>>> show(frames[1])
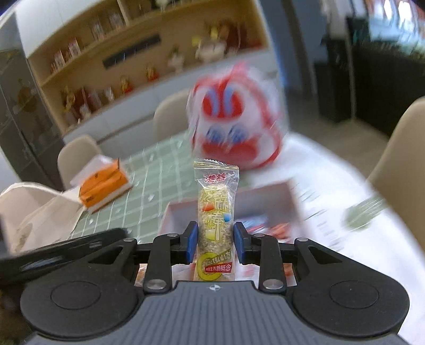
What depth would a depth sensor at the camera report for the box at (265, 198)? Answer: Its depth is about 29.0 centimeters.
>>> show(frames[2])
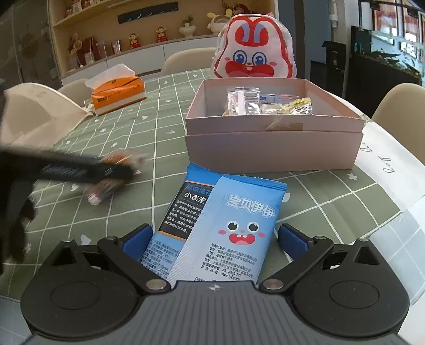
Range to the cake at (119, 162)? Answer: It's roughly 19.8 centimeters from the lens.
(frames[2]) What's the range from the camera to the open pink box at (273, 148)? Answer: The depth is 19.6 centimeters.
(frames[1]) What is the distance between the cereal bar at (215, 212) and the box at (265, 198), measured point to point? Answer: It comes to 17.3 centimeters.
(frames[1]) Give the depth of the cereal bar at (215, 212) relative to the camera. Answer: The cereal bar at (215, 212) sits about 13.4 centimeters away.
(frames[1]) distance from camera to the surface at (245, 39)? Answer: About 122.4 centimeters from the camera.
